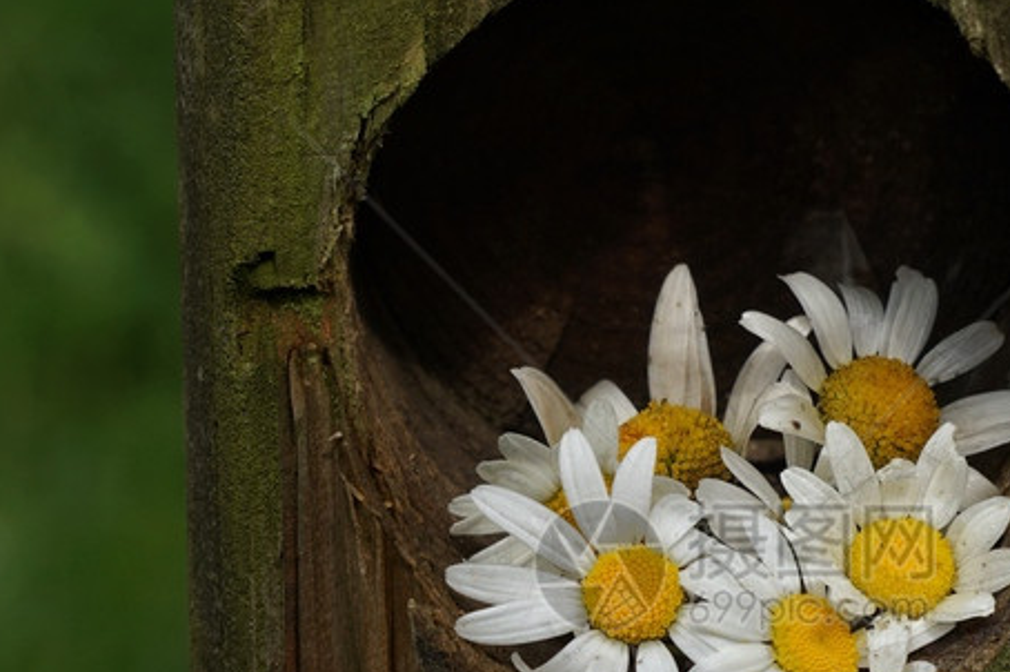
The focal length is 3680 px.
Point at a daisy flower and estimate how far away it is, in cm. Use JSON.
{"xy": [884, 372], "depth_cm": 51.6}
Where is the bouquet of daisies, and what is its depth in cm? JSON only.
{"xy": [741, 535], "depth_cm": 51.1}
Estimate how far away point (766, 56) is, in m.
0.531
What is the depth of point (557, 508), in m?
0.511
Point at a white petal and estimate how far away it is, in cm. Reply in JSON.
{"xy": [679, 346], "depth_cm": 51.7}
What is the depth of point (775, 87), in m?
0.534
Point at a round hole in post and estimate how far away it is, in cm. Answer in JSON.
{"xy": [726, 183], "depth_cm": 54.2}
